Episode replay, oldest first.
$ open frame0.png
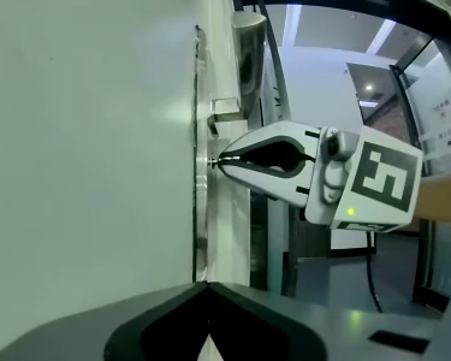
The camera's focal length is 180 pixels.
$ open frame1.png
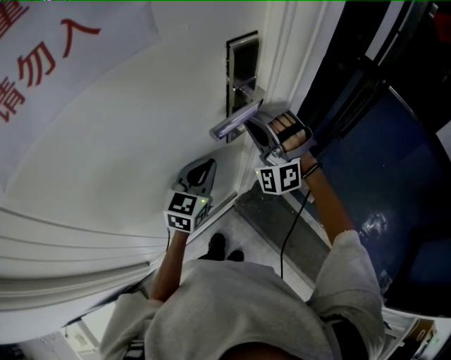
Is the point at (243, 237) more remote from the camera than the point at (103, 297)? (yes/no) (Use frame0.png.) yes
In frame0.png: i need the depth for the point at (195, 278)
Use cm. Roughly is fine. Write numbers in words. seventeen centimetres
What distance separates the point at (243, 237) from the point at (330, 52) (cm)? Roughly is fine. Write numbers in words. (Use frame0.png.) five hundred eighteen centimetres
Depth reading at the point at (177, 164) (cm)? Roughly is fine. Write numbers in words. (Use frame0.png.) fourteen centimetres
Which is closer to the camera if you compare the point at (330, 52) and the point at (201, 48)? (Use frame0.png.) the point at (201, 48)
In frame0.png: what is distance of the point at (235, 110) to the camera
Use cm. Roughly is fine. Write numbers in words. twenty-one centimetres
